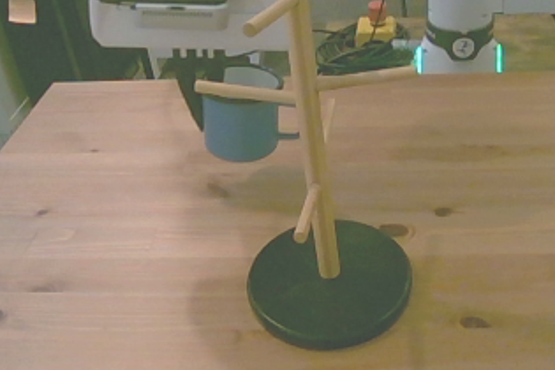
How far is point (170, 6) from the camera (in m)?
0.658
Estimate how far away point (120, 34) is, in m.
0.669
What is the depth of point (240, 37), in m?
0.673
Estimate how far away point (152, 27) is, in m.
0.666
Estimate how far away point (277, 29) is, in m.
0.668
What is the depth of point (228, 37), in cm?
67.2
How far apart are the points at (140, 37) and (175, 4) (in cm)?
5.1
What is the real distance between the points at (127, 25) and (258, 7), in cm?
12.9
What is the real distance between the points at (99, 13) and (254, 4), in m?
0.149
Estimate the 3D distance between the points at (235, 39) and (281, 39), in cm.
4.5
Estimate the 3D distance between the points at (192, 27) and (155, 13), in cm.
3.7
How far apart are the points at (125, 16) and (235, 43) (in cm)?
10.7
